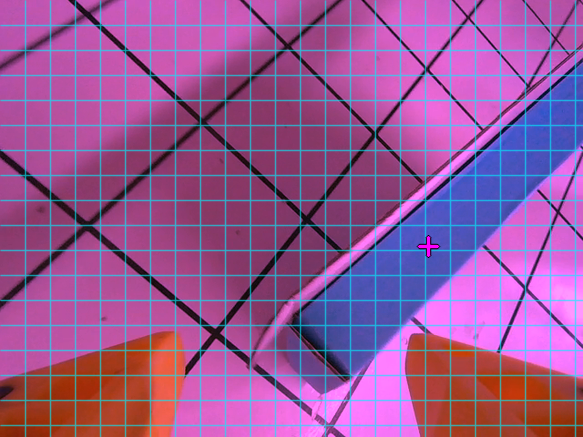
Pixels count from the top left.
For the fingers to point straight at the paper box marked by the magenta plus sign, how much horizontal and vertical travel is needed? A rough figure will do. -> 5 cm to the right, 1 cm up
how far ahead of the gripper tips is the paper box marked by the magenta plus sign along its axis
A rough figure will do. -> 4 cm
